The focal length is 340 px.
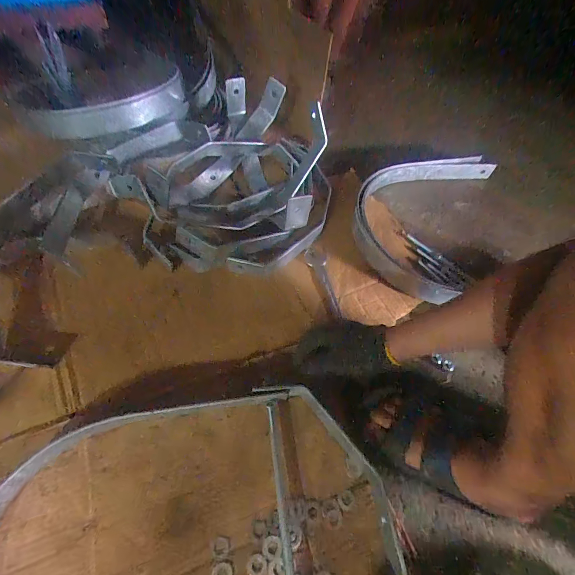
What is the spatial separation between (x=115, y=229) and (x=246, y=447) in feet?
1.640

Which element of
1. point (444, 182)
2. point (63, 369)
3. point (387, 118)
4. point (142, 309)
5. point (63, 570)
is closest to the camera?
point (63, 570)

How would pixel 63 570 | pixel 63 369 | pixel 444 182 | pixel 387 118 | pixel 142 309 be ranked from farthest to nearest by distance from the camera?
pixel 444 182 > pixel 387 118 > pixel 142 309 > pixel 63 369 > pixel 63 570

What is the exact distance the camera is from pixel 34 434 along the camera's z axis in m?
0.478

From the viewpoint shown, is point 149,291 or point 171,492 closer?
point 171,492

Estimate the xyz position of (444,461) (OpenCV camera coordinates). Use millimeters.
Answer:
(220, 243, 473)

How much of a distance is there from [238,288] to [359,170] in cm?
54.9

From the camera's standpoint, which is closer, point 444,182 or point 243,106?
point 243,106

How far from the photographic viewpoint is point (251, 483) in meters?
0.466

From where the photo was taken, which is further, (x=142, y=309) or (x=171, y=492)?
(x=142, y=309)

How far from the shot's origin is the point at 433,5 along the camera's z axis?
0.443 m

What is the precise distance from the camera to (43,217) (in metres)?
0.660

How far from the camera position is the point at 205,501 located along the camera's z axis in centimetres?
45.1

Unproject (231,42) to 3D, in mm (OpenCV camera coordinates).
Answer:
(-104, -457, 630)

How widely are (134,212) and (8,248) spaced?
224mm

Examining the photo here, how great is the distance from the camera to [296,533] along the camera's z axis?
17.38 inches

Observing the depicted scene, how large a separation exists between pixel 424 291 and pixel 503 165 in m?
0.516

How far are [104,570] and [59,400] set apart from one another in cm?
23.9

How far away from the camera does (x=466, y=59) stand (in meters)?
0.668

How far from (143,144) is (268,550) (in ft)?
2.474

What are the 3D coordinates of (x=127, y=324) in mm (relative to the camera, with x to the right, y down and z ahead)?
(-285, 65, 601)

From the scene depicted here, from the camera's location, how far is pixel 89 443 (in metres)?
0.480

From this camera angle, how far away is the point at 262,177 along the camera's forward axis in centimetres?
79.3
